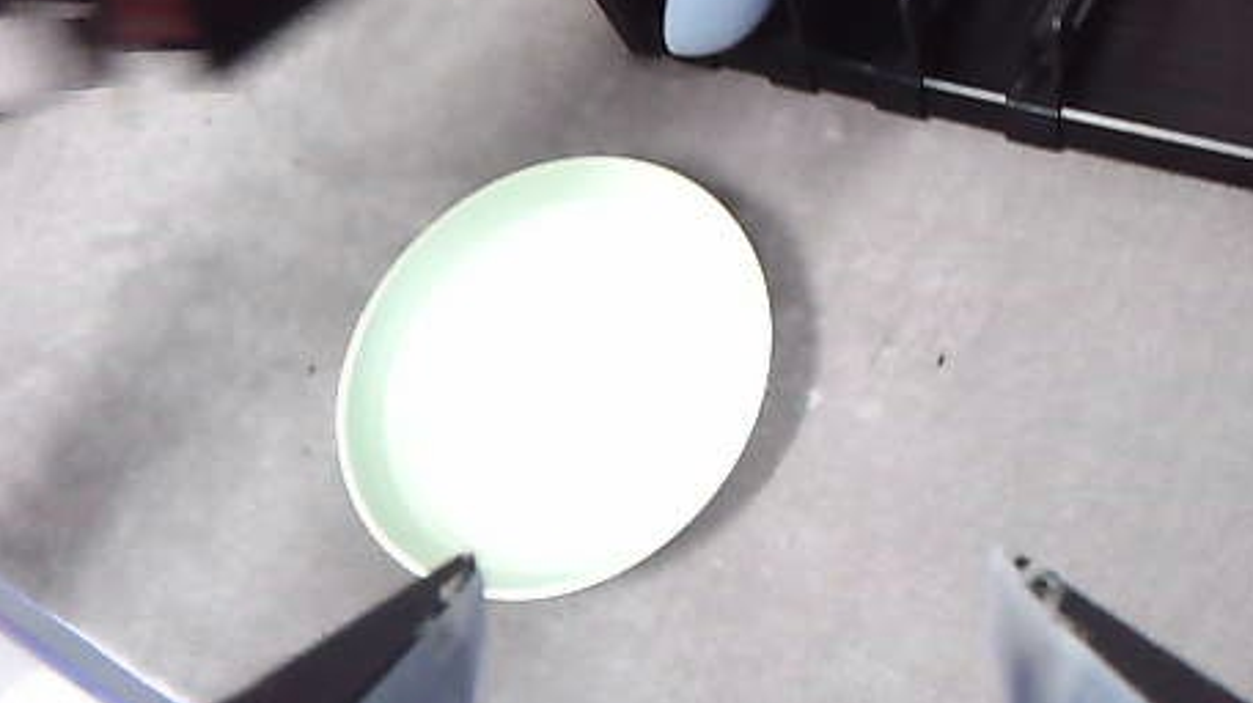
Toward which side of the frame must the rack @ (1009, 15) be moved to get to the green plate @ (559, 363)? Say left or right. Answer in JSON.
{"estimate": "left"}
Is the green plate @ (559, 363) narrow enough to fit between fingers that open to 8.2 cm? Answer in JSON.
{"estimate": false}
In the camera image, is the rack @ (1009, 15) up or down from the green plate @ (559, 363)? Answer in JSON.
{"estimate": "up"}
